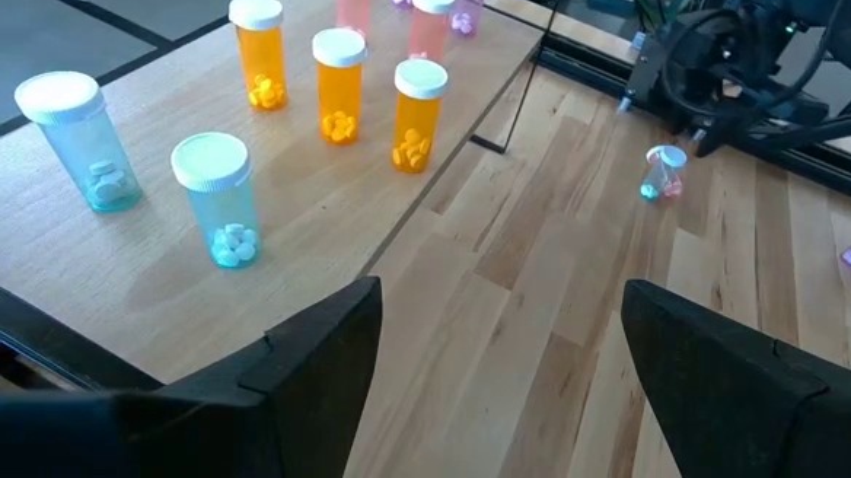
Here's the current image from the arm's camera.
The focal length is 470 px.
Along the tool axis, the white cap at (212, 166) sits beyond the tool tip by 8 cm.
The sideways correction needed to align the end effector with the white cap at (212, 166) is 11 cm to the left.
